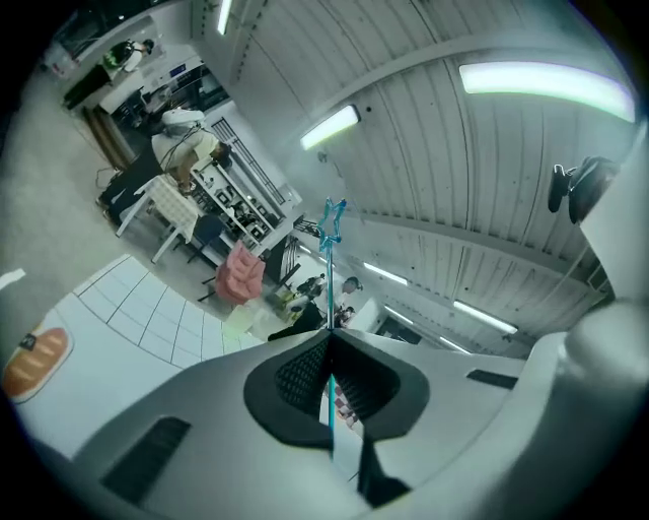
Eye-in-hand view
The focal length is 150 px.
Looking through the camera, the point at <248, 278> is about 2.22 m away.
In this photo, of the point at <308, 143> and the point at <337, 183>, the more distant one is the point at <337, 183>.
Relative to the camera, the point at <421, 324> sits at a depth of 4.42 m.
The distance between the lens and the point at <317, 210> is 4.11 m.
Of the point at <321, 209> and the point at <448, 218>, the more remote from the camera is the point at <321, 209>.
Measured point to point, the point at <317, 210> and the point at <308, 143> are 2.18 m apart.
